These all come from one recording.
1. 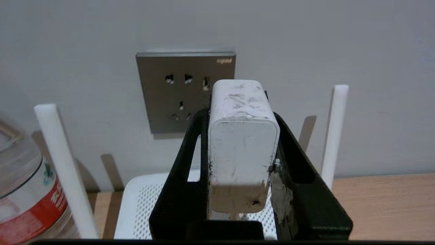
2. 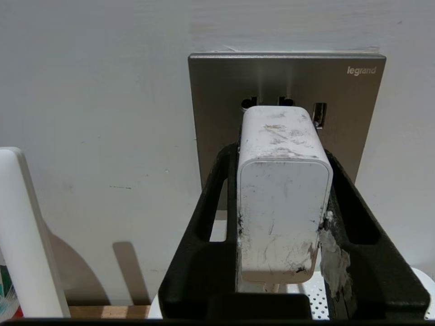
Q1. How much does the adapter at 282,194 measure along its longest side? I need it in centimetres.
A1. Best guess, 7.0 cm.

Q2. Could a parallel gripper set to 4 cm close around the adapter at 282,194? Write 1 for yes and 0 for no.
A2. 1

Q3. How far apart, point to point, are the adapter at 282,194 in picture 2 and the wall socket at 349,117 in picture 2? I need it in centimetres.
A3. It's about 7.6 cm.

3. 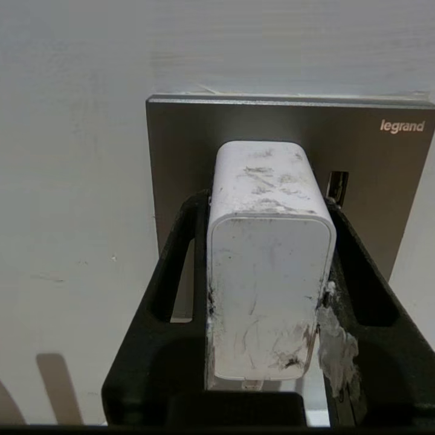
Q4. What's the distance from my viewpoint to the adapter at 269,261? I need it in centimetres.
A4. 9.6 cm or so.

